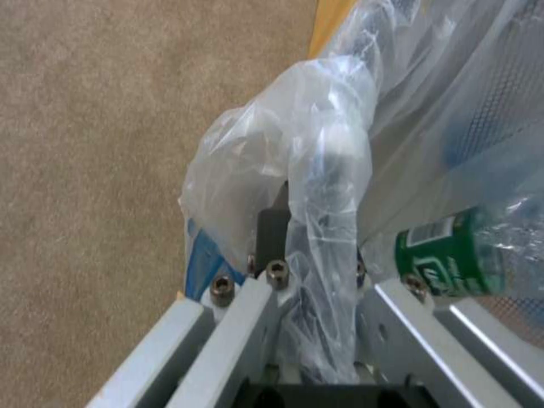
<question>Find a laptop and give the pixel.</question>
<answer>There isn't a laptop in this view.</answer>
<question>From this vantage point, how far off is the plastic bottle? Use mm. Use a full sentence.</question>
<answer>The distance between the lens and the plastic bottle is 187 millimetres.</answer>
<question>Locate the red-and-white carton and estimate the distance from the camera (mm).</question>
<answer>I don't see the red-and-white carton anywhere in the frame.</answer>
